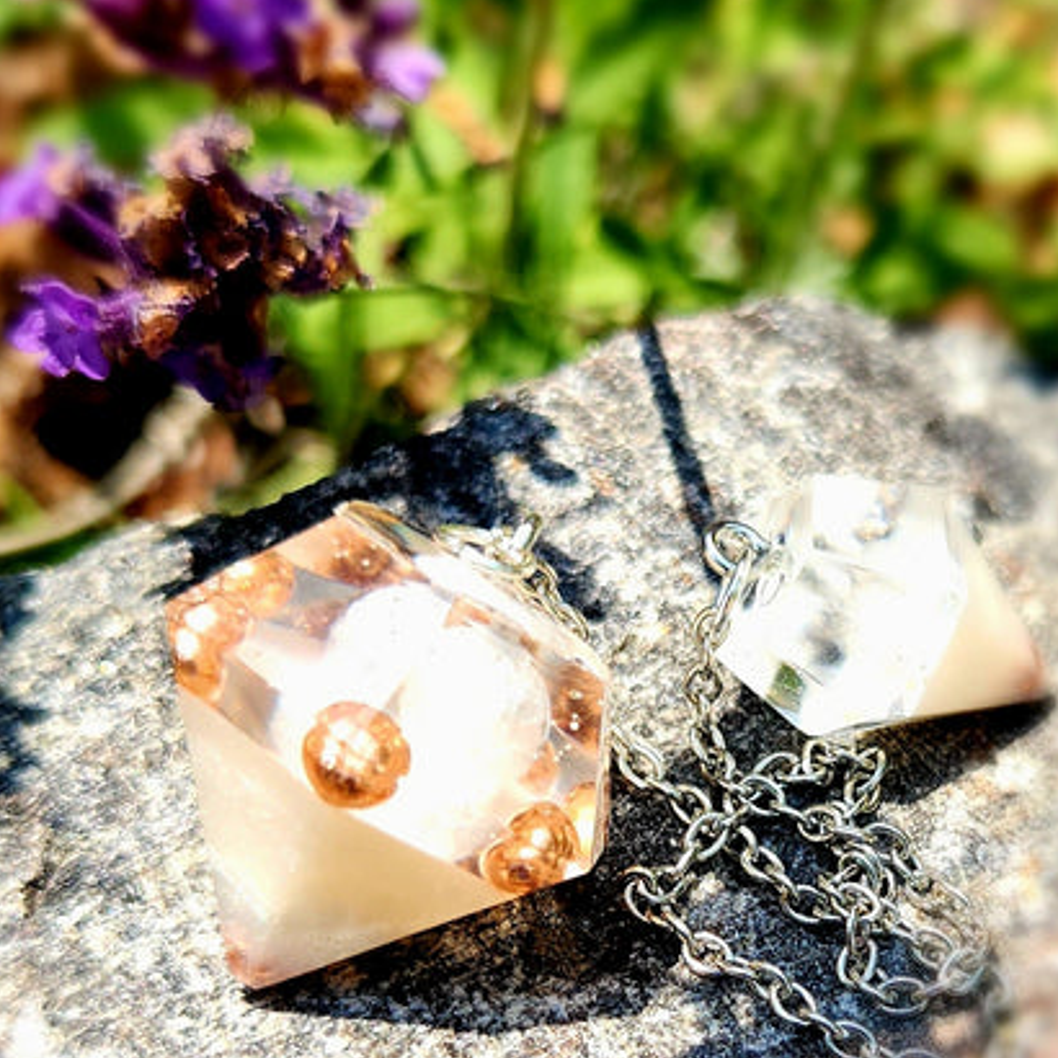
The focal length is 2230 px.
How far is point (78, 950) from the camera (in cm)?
14.3
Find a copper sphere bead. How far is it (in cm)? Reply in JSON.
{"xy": [354, 754], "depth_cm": 13.8}
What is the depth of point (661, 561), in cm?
16.1
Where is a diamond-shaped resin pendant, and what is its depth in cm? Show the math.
Position in the image: (380, 741)
Edges: (318, 530), (432, 922)
Size in the image = sqrt((432 - 318)^2 + (922 - 530)^2) = 408 px
Physical size ≈ 2.6 cm
Distance from the camera = focal length * physical size / size in the image = 2230 * 2.6 / 408 = 14.2 cm
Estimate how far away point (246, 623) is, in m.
0.143
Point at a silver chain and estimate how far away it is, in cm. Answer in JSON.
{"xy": [821, 829], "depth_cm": 15.1}
